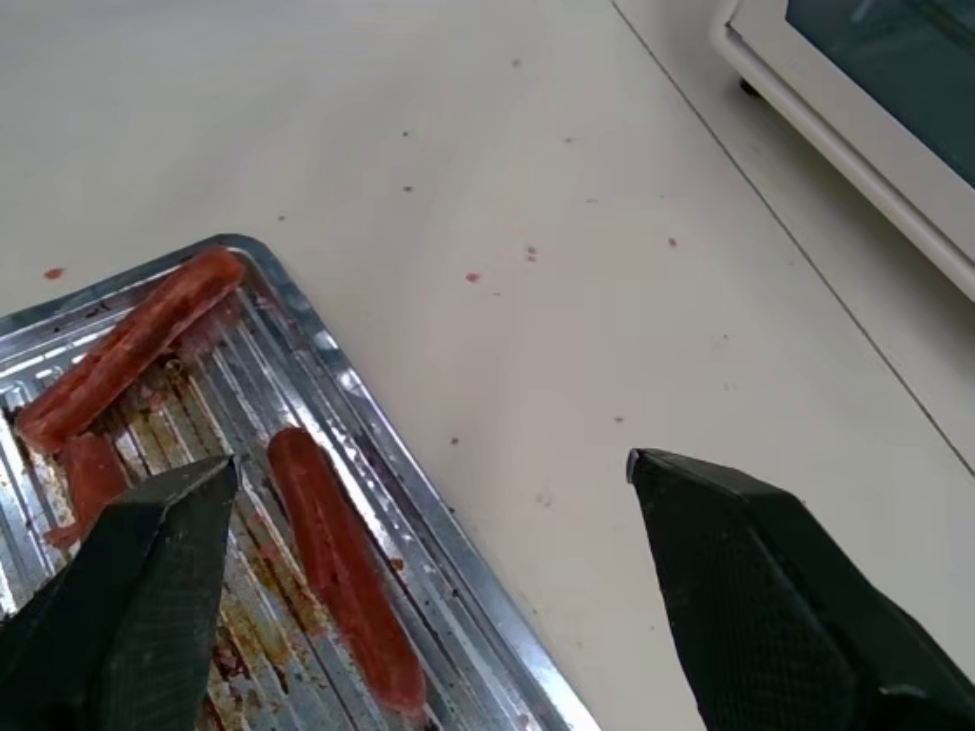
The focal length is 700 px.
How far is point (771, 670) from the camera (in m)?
0.066
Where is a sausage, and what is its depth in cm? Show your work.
Pixel: (342, 564)
Endpoints: (314, 592), (376, 568)
Size in pixels = √((376 - 314)² + (592 - 568)²) = 66 px
Physical size ≈ 1.8 cm
Distance from the camera = focal length × physical size / size in pixels = 700 × 1.8 / 66 = 19.1 cm
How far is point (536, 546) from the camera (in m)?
0.218
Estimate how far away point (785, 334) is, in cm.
26.2
